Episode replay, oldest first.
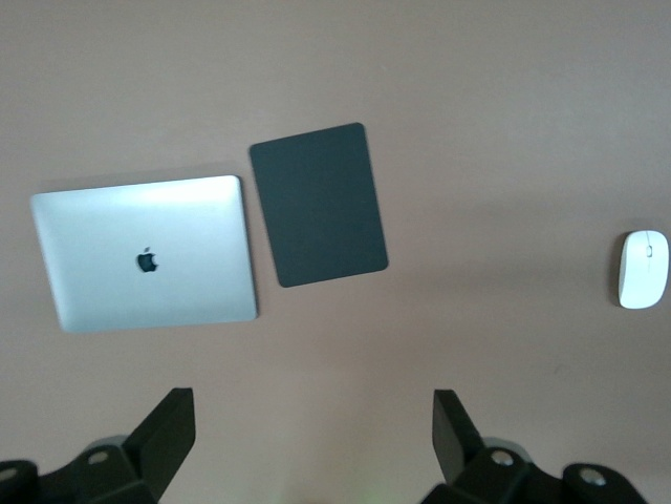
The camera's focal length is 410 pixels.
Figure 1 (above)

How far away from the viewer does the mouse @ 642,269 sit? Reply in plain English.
The depth is 22 inches.
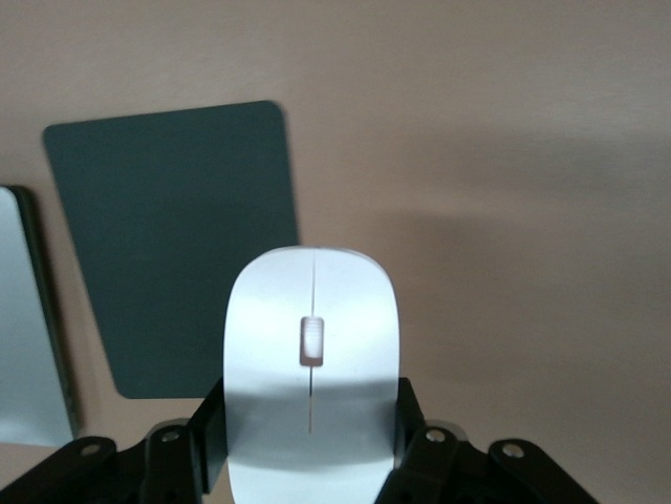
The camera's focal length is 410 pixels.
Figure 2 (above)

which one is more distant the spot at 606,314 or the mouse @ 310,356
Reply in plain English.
I think the spot at 606,314.
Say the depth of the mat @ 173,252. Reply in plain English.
Approximately 11 inches.
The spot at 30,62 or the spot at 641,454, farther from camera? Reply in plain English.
The spot at 641,454, I'd say.
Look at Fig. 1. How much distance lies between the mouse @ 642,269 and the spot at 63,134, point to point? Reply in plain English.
About 33 inches.
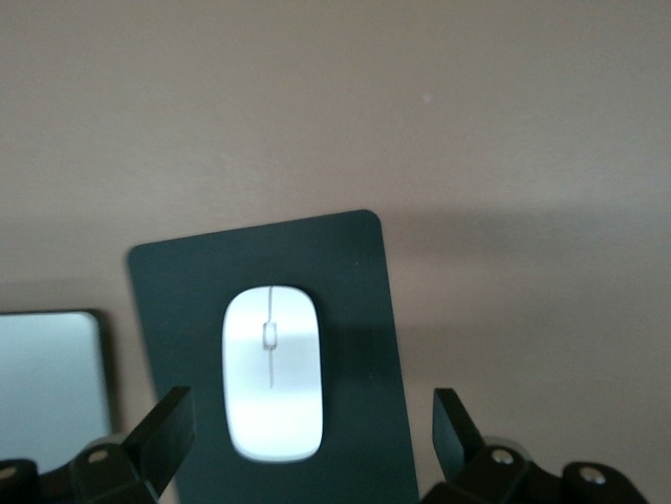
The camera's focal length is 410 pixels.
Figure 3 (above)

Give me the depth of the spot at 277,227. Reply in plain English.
Roughly 10 inches from the viewpoint.
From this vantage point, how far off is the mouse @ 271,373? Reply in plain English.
About 10 inches.
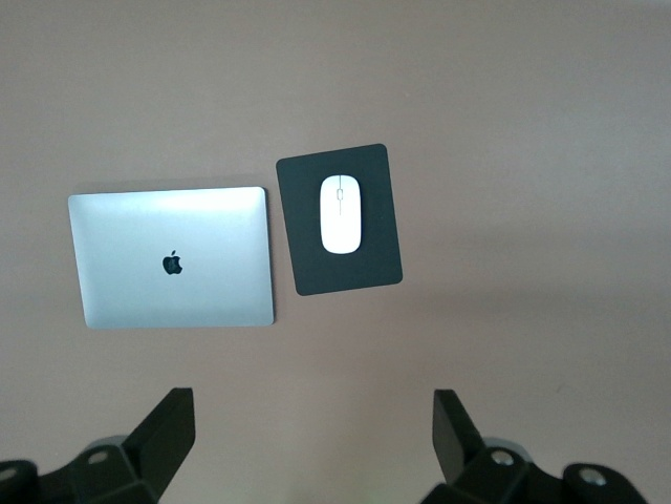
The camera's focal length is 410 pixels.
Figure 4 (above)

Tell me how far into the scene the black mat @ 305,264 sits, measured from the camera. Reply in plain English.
Depth: 24 inches.
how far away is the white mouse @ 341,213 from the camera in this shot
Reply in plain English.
It's roughly 23 inches from the lens.
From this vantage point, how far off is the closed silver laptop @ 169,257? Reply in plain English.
It's about 24 inches away.
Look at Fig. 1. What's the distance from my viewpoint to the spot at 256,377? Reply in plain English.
25 inches or so.
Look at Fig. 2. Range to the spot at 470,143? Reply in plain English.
Approximately 9 inches.
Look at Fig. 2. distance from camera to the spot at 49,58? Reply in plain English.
Close to 10 inches.
